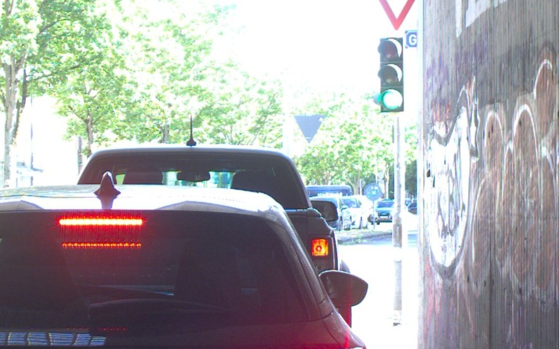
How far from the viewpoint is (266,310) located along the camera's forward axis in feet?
17.1

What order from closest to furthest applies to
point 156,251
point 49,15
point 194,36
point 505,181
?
1. point 156,251
2. point 505,181
3. point 49,15
4. point 194,36

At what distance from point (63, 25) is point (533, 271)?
49511mm

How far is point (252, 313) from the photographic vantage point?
16.7ft

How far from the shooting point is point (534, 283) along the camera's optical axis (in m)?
10.9

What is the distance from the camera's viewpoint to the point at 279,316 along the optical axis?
17.1 ft

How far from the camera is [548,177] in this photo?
1032 cm

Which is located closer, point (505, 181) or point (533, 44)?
point (533, 44)

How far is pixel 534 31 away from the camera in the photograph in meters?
10.9

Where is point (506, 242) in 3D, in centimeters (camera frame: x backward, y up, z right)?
(-1181, -44, 148)

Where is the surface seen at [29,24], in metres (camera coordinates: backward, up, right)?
(-54.86, 4.51, -7.58)

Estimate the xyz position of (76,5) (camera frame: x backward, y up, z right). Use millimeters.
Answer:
(-59534, 5538, -6679)

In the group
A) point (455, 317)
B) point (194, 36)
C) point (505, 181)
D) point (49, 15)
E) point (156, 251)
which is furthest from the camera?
point (194, 36)

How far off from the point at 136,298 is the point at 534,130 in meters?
6.08

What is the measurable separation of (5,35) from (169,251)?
164 feet

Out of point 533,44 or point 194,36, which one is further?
point 194,36

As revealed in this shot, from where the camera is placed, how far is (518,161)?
37.6 ft

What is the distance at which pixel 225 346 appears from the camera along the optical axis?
5031 mm

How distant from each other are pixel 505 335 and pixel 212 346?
7.10 meters

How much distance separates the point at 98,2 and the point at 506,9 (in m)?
45.9

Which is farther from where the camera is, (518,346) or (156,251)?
(518,346)

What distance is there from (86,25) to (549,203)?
1928 inches

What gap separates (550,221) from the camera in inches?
407
